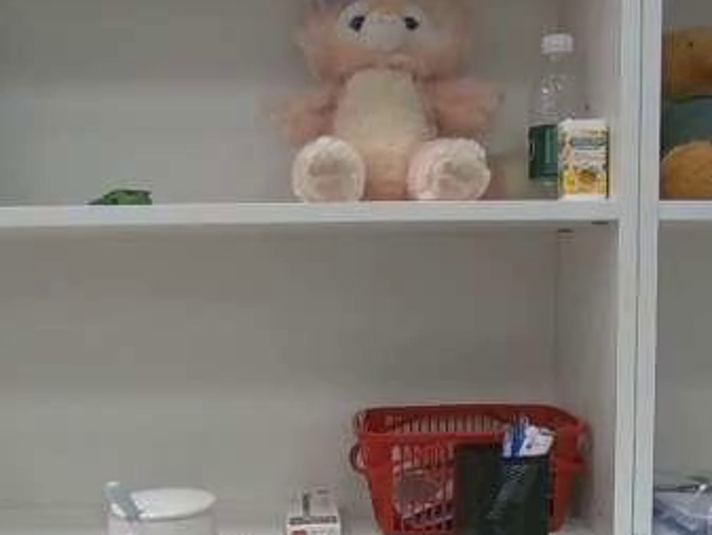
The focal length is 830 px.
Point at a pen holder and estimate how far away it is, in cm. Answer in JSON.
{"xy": [501, 495], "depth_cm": 77.3}
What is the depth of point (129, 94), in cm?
97.3
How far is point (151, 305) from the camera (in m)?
1.003
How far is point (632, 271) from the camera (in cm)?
78.8
